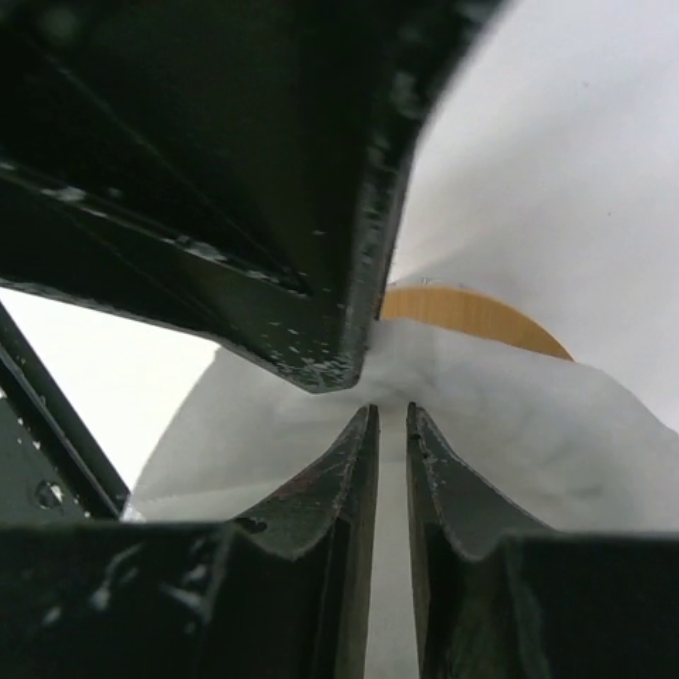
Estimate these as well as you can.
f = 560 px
With respect to the gripper, is the wooden disc at (x=468, y=311) located on the left or on the right?
Relative to my fingers, the wooden disc at (x=468, y=311) is on my right.

how far do the fingers have to go forward to get to the wooden disc at (x=468, y=311)
Looking down the gripper's axis, the fingertips are behind the wooden disc at (x=468, y=311) by 3.8 cm.

